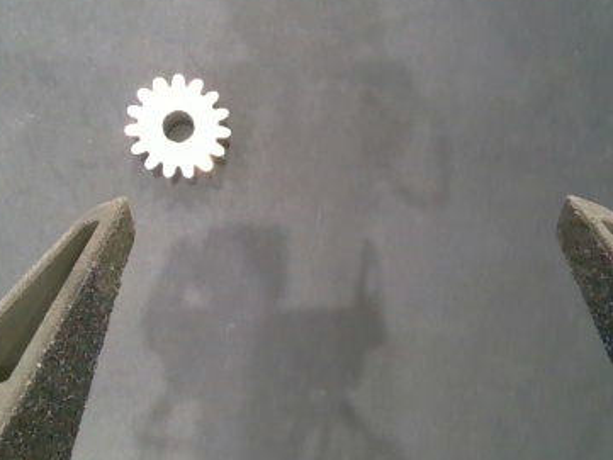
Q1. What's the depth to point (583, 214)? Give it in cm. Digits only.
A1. 11.8

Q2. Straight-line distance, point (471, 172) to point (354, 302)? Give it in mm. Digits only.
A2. 102

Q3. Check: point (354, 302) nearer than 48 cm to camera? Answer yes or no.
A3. Yes.

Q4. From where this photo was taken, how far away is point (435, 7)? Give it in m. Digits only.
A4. 0.318

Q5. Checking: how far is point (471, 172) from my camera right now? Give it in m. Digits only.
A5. 0.323

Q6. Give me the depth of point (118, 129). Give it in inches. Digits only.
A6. 11.5

